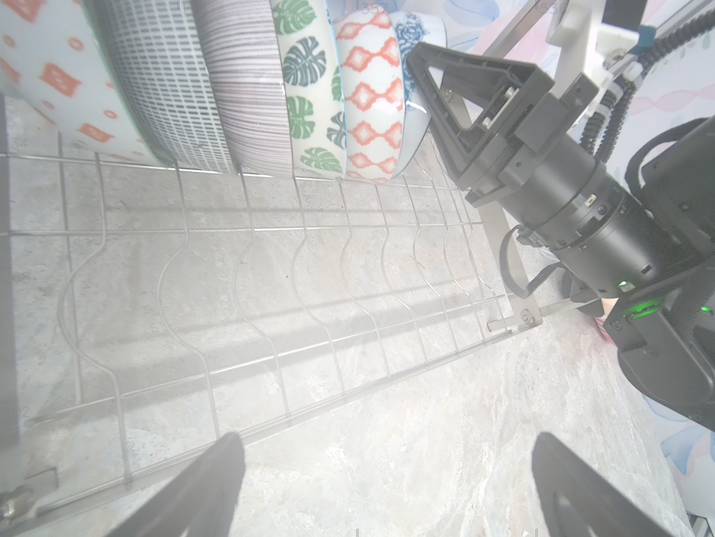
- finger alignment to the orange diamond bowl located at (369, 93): left by 11 mm, then up by 99 mm
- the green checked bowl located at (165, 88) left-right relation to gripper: left
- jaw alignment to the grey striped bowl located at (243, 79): left by 74 mm, then up by 103 mm
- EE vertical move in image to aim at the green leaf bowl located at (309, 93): up
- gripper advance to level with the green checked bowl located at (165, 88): 99 mm
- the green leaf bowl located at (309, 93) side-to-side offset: left by 45 mm
